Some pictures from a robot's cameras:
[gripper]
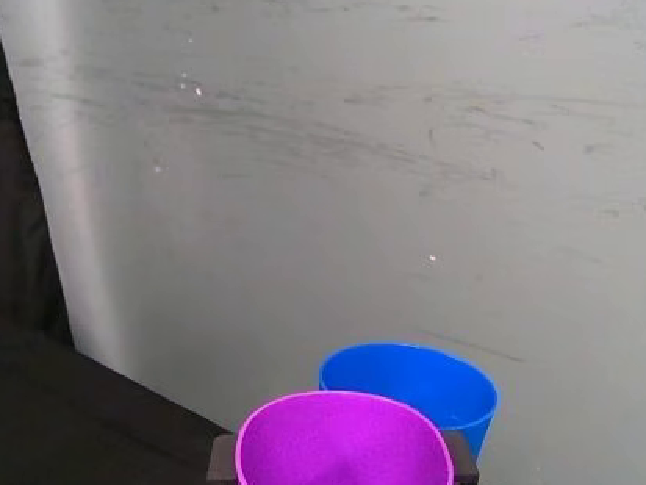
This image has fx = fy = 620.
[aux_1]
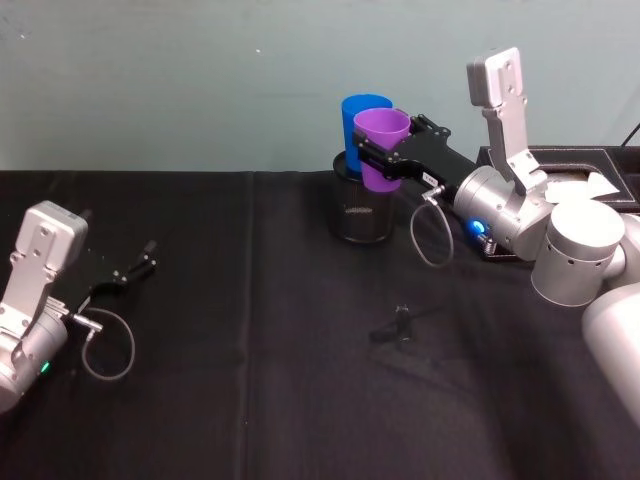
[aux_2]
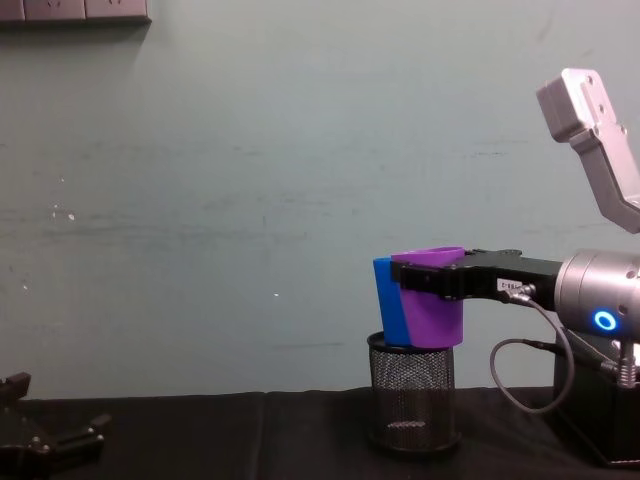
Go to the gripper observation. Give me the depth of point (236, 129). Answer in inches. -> 28.8
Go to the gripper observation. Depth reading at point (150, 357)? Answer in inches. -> 39.3
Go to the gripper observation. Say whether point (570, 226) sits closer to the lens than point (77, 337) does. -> yes
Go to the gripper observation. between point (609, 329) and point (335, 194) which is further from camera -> point (335, 194)
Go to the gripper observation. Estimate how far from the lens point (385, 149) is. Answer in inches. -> 25.0
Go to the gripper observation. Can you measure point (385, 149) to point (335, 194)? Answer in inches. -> 3.3
